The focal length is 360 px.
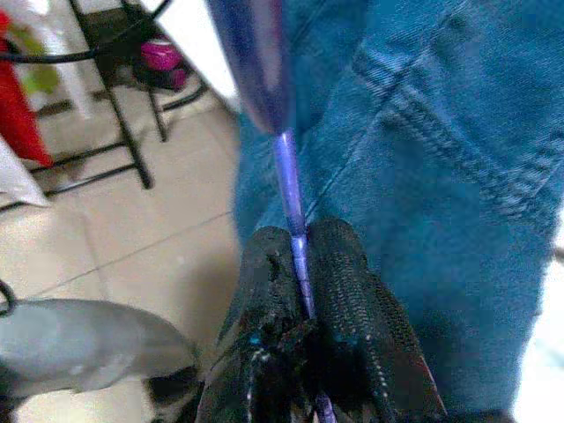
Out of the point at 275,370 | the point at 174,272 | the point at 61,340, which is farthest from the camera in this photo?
the point at 174,272

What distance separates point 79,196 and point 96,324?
799 millimetres

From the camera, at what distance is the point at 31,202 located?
1.011m

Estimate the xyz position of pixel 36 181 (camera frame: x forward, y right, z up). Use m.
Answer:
(1.064, -0.744, 0.078)

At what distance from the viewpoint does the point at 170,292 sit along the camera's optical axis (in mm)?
877

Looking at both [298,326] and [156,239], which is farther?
[156,239]

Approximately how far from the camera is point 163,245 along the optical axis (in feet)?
3.132

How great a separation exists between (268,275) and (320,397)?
25 mm

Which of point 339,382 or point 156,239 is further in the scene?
point 156,239

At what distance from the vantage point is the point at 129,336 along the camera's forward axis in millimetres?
408

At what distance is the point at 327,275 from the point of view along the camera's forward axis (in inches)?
2.76

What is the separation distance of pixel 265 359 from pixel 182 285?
0.887m

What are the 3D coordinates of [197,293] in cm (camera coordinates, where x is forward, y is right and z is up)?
(87.7, -21.1, -21.4)

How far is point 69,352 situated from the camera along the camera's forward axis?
342 millimetres

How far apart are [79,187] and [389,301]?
1193mm

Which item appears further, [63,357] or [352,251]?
[63,357]

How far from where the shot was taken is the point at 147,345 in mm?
429

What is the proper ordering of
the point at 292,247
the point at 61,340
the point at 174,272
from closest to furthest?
the point at 292,247 → the point at 61,340 → the point at 174,272

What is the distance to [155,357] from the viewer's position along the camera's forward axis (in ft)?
1.450

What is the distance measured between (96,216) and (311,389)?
3.535 feet

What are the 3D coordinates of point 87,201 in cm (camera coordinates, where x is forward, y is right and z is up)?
(103.8, -57.4, 1.6)

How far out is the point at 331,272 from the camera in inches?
2.76

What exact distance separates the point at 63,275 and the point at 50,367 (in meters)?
0.656
